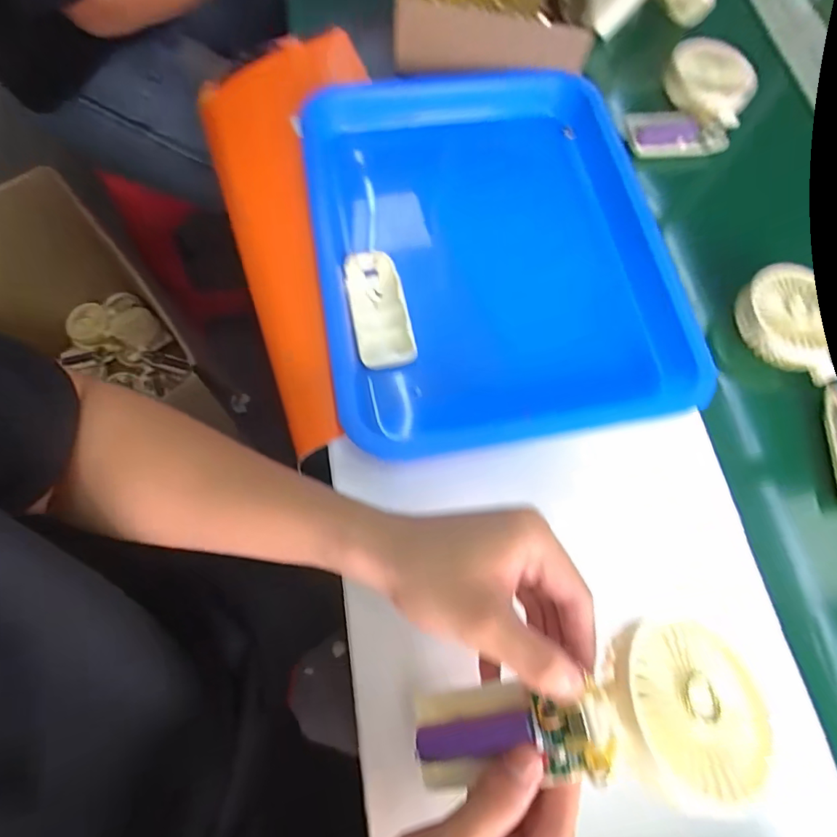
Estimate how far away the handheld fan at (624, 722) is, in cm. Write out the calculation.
Opposite edges: (417, 715), (769, 715)
Physical span ~ 18.1 cm
Span in the image = 769 - 417 = 352 px
Focal length ~ 500 px
Depth = focal length * physical span / span in the image = 500 * 18.1 / 352 = 25.7 cm
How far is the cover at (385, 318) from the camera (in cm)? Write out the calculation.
Opposite edges: (364, 252), (390, 368)
Physical span ~ 10.3 cm
Span in the image = sqrt((390 - 364)**2 + (368 - 252)**2) = 119 px
Depth = focal length * physical span / span in the image = 500 * 10.3 / 119 = 43.3 cm
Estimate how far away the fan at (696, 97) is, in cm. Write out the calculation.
Opposite edges: (623, 118), (739, 117)
Physical span ~ 12.5 cm
Span in the image = sqrt((739 - 623)**2 + (118 - 117)**2) = 116 px
Depth = focal length * physical span / span in the image = 500 * 12.5 / 116 = 53.9 cm
